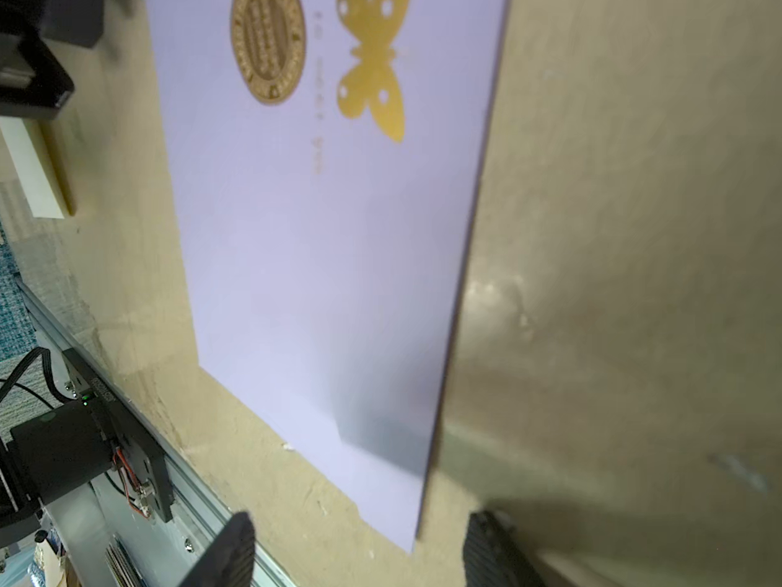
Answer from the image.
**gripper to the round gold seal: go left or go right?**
left

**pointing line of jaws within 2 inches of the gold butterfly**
no

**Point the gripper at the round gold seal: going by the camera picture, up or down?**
up

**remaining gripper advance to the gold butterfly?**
~0.9 inches

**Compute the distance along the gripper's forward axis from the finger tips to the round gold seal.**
~1.6 inches

